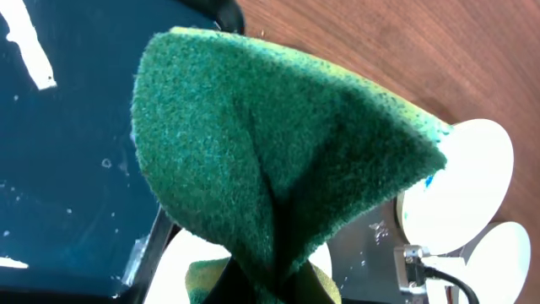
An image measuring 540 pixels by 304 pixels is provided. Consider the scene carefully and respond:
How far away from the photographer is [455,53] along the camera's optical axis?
0.355 meters

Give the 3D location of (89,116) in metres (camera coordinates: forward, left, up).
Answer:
(0.209, 0.139, 0.028)

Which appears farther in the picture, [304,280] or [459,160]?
[459,160]

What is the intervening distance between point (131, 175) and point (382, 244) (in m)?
0.304

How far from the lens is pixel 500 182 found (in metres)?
0.386

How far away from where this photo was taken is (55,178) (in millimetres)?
206

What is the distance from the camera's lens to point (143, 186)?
0.758 feet

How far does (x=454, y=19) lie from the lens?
0.345 metres

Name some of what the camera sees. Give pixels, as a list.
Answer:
- folded green sponge (278, 144)

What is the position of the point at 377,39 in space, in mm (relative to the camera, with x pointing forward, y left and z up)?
(305, -120, 127)

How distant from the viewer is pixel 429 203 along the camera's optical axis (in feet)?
1.208

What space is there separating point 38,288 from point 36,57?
175mm

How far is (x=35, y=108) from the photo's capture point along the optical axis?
0.643ft

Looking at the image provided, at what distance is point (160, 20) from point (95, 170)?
0.130 m

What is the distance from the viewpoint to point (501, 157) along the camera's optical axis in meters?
0.373

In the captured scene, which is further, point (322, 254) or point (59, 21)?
point (322, 254)

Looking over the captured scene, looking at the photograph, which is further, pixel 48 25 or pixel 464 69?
pixel 464 69

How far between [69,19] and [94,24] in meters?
0.015
